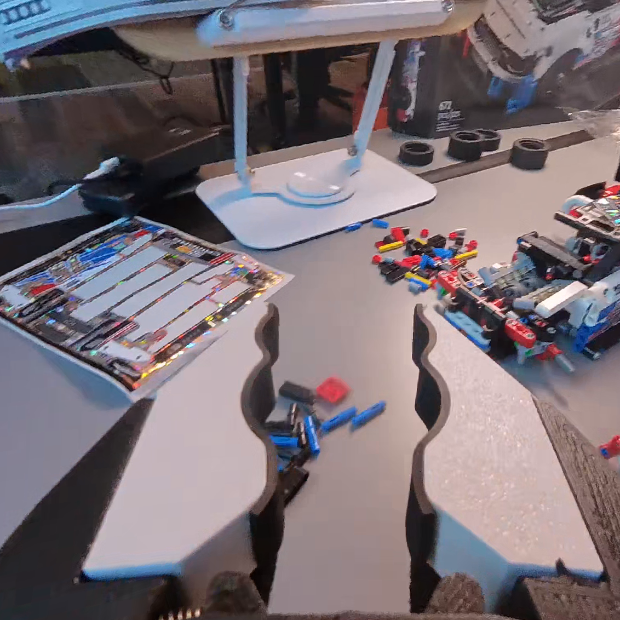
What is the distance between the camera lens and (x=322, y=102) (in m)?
2.635

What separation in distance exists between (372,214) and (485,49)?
295 millimetres

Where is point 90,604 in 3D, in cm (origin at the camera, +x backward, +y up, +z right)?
(-5.7, -3.9, -2.9)

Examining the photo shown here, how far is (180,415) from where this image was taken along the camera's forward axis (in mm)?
90

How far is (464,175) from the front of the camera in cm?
51.9

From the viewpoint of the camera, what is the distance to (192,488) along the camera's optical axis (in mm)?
73

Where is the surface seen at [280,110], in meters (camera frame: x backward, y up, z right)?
(-2.117, 0.893, -0.125)

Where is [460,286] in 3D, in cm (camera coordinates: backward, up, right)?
(-29.9, 1.5, 10.5)

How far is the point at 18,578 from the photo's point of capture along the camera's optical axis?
6.1 cm

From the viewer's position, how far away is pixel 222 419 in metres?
0.088

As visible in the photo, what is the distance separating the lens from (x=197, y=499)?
2.80 inches

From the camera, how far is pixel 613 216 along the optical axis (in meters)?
0.296

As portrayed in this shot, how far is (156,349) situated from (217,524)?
257mm

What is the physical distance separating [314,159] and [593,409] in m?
0.421

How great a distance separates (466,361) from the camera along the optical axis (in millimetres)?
102
